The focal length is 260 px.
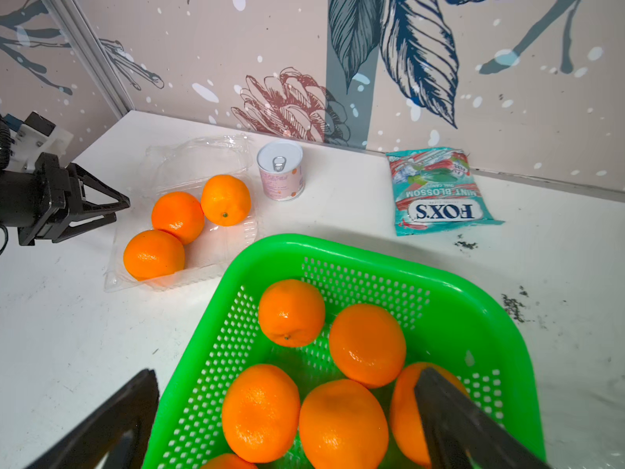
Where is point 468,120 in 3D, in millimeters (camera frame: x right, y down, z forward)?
(250, -174, 452)

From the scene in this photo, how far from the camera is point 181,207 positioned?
14.18 inches

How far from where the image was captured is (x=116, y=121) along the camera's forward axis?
2.155 feet

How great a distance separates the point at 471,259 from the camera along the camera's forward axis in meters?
0.38

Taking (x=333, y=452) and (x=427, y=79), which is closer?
(x=333, y=452)

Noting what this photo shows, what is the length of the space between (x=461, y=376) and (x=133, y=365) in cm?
36.6

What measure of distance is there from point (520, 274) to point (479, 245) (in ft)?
0.18

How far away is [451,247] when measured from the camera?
0.39m

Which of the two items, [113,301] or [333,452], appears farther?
[113,301]

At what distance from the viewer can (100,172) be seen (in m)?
0.50

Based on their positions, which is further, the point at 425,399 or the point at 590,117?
the point at 590,117

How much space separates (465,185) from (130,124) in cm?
71.5

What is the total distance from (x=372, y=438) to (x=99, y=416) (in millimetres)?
213

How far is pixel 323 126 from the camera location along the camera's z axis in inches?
21.14

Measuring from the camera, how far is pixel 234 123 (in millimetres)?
599

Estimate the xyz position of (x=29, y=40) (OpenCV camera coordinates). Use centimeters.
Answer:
(-55.8, -35.8, 45.8)

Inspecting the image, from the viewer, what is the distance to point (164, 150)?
20.85 inches
